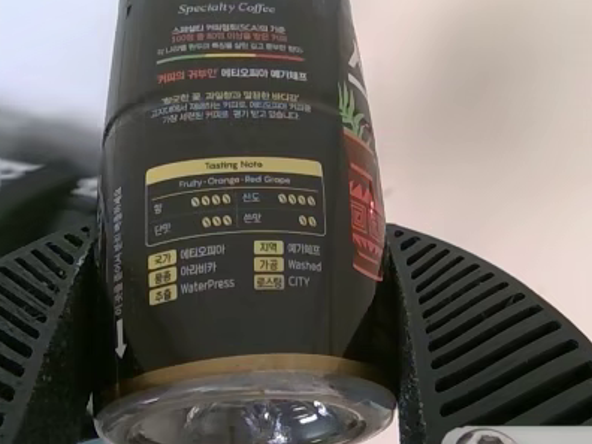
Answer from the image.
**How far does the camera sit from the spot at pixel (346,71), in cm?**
11.8cm

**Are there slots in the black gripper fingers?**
Yes, there are.

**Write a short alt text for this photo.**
A dark container with Korean and English text on its label sits between two black ribbed gripper fingers.

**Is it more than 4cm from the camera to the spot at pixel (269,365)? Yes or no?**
yes

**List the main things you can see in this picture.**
A labelled coffee bottle, two black gripper fingers

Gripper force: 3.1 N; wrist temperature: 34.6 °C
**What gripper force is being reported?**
3.1 N

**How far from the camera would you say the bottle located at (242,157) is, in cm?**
10.2cm

